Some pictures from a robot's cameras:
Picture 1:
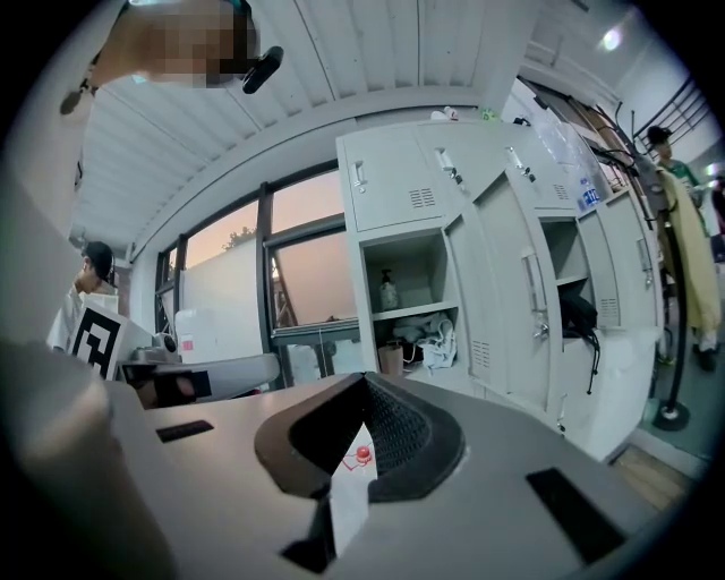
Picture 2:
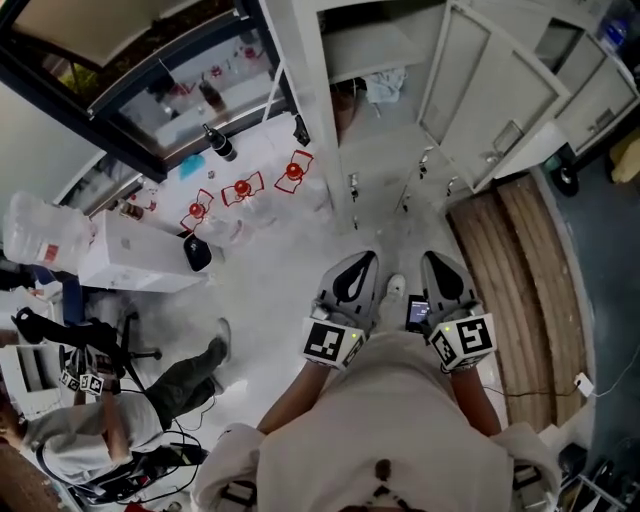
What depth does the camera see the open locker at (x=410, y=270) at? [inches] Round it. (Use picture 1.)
32 in.
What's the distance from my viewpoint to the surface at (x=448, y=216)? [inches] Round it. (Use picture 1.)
17 in.
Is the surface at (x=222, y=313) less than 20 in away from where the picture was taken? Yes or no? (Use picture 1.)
No.
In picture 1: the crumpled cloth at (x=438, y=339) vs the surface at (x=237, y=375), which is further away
The crumpled cloth at (x=438, y=339).
